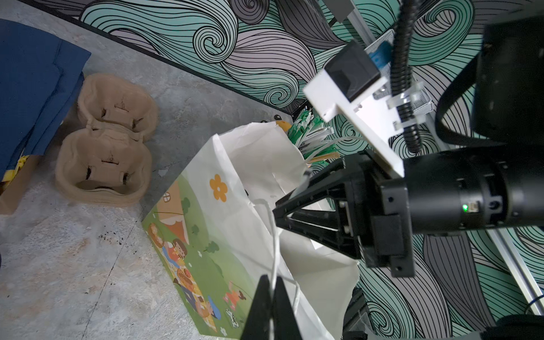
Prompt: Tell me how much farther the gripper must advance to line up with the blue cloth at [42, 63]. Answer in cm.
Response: About 25.1 cm.

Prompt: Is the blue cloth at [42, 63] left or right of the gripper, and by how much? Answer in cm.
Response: Roughly 31.6 cm to the left.

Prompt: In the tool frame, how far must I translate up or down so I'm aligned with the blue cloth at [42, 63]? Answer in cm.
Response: The gripper should go 10.0 cm up.

